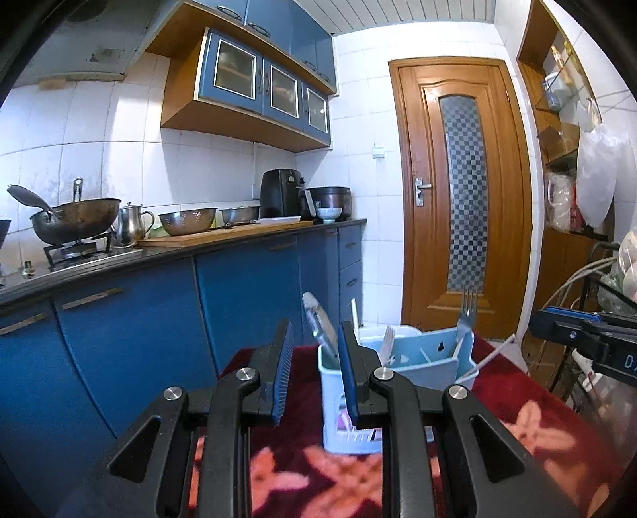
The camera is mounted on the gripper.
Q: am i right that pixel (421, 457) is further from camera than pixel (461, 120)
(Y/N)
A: N
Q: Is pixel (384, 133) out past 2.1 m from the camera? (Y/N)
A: N
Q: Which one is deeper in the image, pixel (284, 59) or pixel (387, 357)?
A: pixel (284, 59)
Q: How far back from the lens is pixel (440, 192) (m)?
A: 1.352 m
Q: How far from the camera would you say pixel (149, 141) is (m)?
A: 0.794 m
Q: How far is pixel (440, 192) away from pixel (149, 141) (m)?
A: 1.621 m
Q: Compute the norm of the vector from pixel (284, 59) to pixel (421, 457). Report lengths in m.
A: 1.533 m
